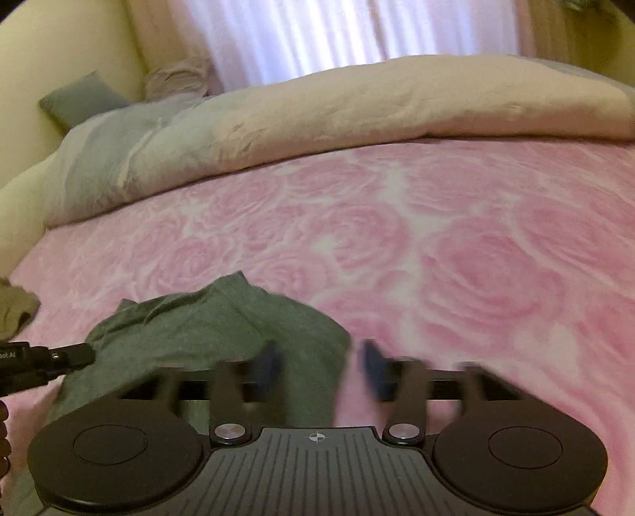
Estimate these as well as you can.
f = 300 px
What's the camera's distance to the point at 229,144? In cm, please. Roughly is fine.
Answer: Roughly 46 centimetres.
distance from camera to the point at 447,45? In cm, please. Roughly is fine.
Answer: Roughly 105 centimetres.
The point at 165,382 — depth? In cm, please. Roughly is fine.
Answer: Roughly 7 centimetres.
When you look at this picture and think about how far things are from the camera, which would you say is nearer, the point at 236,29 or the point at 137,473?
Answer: The point at 137,473.
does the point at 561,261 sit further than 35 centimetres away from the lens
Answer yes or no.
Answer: No.
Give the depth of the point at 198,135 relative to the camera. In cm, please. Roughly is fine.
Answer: Roughly 48 centimetres.
